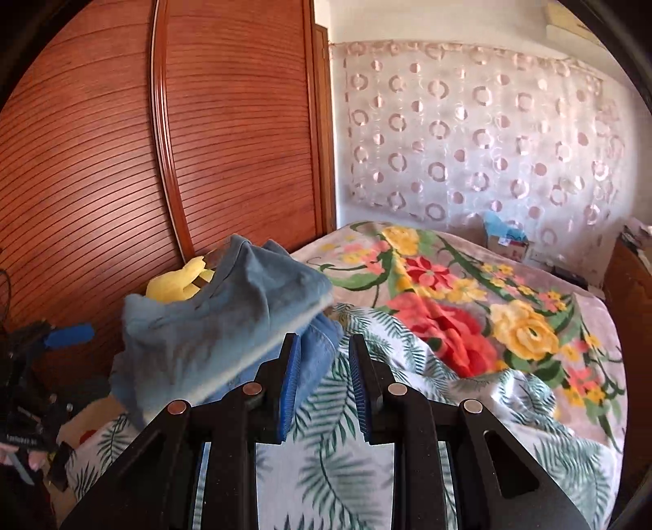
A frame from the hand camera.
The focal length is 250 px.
[request] How far does the camera sit from the jeans at (228, 326)? Measure in cm. No need to be exact. Don't use digits.
[reply] twenty-four centimetres
[request] what is distance of the floral blanket at (469, 310) to the camera
Measure in cm. No need to be exact. Don't use digits.
[reply] seventy-seven centimetres
[request] What's the distance to the spot at (369, 205) from the camera position? Measure in cm. No need to be exact. Don't use digits.
[reply] two hundred five centimetres
[request] Distance of the spot at (463, 230) from the lens? Measure in cm. No need to be exact. Don't use digits.
[reply] one hundred sixty-four centimetres
[request] So how far away from us is the spot at (329, 63) in this picture? Measure in cm. No need to be exact. Don't use digits.
[reply] one hundred fifty-three centimetres
